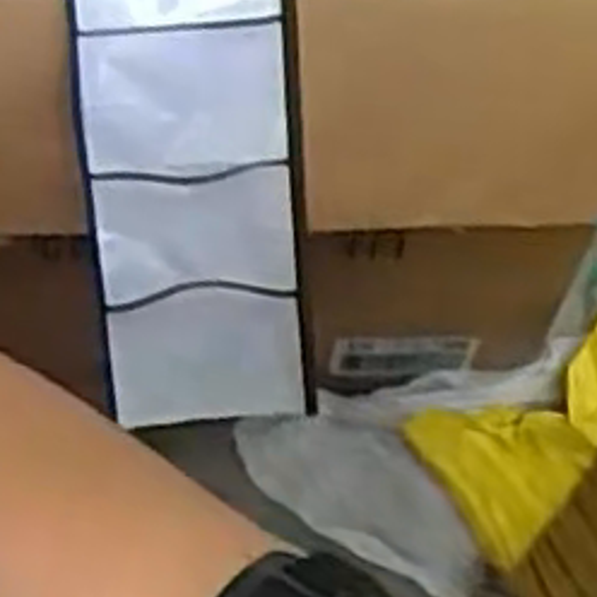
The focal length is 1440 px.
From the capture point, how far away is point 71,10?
2.013 feet

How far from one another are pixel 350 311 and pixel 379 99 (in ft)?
1.086

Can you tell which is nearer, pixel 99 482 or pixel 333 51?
pixel 99 482

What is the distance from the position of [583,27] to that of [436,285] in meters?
0.314

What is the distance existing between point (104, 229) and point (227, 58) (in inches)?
3.76

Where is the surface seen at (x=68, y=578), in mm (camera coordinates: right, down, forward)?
(-53, 64, 339)

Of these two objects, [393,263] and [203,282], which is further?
[393,263]

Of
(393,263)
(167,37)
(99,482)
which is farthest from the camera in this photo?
(393,263)

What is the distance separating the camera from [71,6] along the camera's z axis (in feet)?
2.010

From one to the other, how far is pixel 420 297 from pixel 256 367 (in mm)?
280

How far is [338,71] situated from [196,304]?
125 mm

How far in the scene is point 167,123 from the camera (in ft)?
2.044

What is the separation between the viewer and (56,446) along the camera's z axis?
0.357 meters

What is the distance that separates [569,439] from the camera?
3.112ft

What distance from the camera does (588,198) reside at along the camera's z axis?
67.2cm

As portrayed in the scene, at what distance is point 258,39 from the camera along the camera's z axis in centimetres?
61.5

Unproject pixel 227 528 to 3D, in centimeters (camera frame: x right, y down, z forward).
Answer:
(-1.6, 5.2, 33.8)

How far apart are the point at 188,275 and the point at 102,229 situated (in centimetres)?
4.4

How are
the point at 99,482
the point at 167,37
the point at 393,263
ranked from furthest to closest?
the point at 393,263 > the point at 167,37 > the point at 99,482

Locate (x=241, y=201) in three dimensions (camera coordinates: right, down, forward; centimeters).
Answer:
(-2.5, -4.3, 63.5)

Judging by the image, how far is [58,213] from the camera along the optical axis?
2.192 ft

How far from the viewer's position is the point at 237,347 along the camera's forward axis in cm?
66.6
